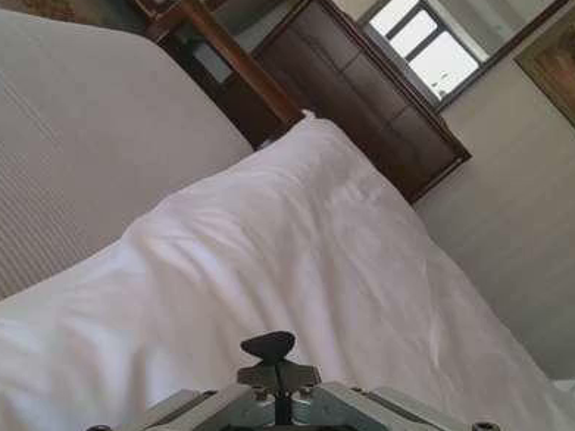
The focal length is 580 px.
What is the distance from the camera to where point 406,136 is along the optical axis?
120.92 inches

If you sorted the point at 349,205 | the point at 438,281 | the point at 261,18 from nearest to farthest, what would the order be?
1. the point at 349,205
2. the point at 438,281
3. the point at 261,18

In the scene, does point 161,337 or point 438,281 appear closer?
point 161,337

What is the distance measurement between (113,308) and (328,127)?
1.280 metres

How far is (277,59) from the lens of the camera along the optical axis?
3082 mm

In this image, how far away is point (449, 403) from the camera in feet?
1.953

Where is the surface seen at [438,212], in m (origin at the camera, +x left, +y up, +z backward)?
(-0.907, 0.014, -3.582)

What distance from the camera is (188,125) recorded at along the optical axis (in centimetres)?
123.7

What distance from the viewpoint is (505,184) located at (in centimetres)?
349.2

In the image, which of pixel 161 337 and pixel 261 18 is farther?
pixel 261 18

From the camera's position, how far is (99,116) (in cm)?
89.0

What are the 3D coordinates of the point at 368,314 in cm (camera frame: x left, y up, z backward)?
(-8.8, -10.8, -64.0)

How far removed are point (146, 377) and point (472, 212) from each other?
3481 mm

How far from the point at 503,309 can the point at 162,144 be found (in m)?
3.109

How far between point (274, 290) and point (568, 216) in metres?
3.421

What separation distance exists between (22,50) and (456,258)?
316.4 centimetres

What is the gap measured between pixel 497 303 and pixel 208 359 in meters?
3.605

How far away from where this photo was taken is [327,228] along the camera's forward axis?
815 millimetres

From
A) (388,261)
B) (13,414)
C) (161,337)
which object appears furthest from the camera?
(388,261)

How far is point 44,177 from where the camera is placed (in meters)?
0.656

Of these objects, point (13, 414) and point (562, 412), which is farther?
point (562, 412)

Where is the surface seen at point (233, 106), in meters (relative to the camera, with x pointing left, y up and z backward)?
(0.297, 0.586, -3.157)

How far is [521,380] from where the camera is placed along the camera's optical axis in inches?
42.03
